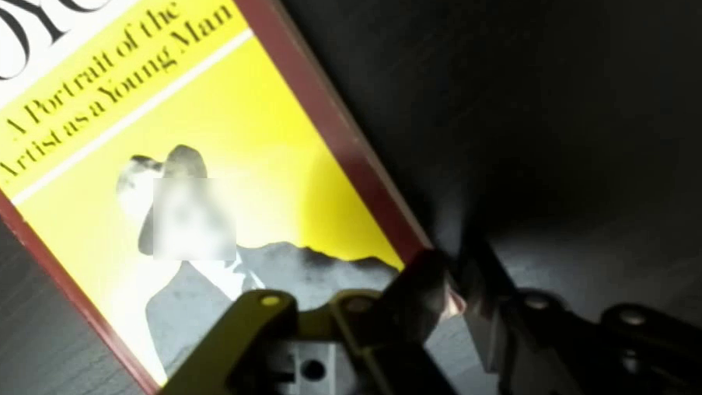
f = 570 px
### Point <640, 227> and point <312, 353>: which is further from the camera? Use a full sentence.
Comparing point <312, 353> and point <640, 227>, the more distant object is point <640, 227>.

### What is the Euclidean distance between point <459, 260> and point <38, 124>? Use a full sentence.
Measured point to point, point <459, 260> and point <38, 124> are 13.5 centimeters apart.

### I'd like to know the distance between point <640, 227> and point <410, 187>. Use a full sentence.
Measured point to point, point <640, 227> and point <410, 187> are 6.8 centimeters apart.

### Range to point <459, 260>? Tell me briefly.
Along the camera's viewing axis, point <459, 260> is 17.6 centimeters out.

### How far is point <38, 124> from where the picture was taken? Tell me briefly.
The camera's distance to point <38, 124> comes out to 17.3 centimeters.

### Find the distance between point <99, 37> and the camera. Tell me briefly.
The distance between the lens and point <99, 37> is 16.3 centimeters.

